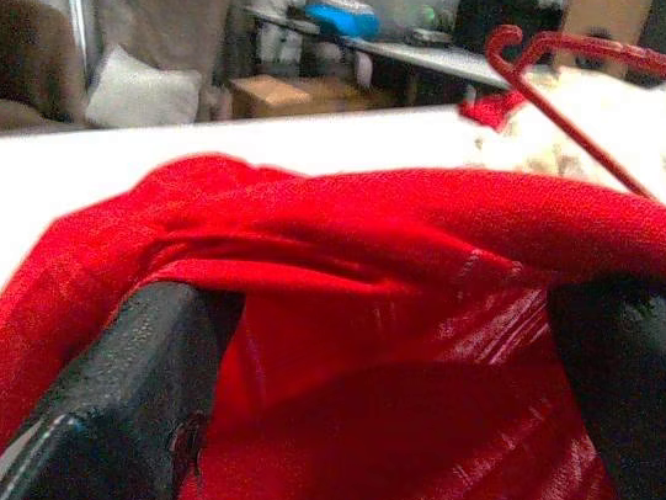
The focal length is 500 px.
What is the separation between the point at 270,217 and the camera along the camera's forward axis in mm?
78

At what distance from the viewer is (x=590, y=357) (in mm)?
78

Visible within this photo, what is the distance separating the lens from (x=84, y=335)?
0.091 meters

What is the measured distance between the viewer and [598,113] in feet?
1.586

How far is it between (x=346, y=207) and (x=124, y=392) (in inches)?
1.51

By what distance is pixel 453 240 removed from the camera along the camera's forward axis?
72 millimetres

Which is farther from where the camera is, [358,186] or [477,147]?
[477,147]

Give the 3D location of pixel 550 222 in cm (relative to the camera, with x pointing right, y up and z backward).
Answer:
(3.0, 0.4, -6.8)

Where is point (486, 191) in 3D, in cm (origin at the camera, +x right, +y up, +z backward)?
(2.2, 0.8, -7.1)

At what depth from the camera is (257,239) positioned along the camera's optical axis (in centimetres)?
7.8

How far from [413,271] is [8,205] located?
0.430 metres

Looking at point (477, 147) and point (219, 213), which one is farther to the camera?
point (477, 147)

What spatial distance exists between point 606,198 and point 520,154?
19.68 inches

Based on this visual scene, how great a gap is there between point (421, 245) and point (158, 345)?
0.038 meters

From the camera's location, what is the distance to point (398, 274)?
75 mm

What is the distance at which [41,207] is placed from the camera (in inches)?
16.08

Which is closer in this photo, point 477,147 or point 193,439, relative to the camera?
point 193,439

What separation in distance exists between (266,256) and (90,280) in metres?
0.035

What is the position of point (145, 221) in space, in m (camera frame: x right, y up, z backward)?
(-0.034, 0.005, -0.091)

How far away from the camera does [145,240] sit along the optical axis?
3.48 inches

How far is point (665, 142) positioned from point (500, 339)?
16.69 inches
